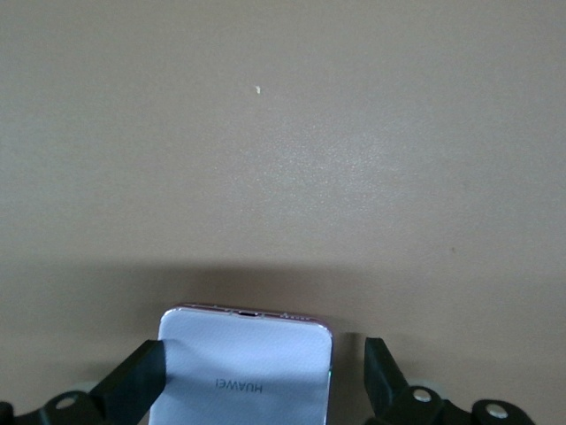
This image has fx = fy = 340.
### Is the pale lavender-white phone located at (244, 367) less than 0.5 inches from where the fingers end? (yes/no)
No.

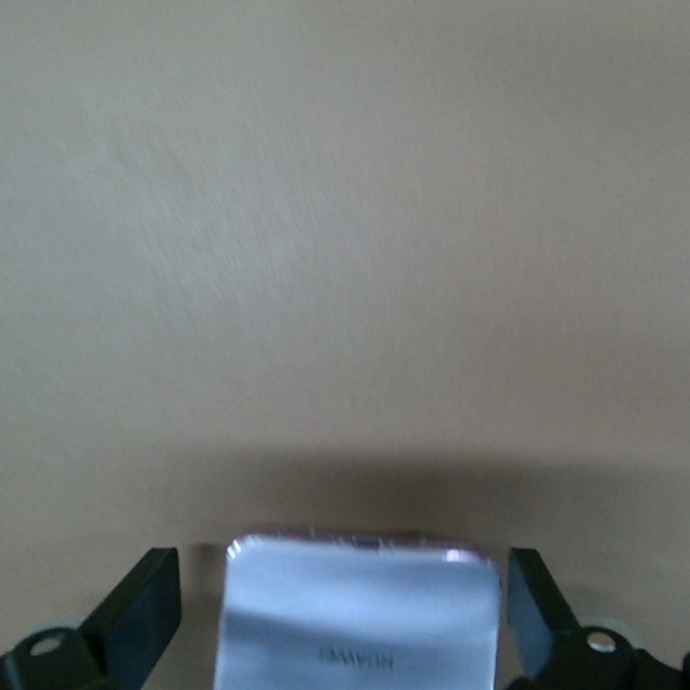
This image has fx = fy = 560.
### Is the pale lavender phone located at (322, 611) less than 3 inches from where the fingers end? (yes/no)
Yes.

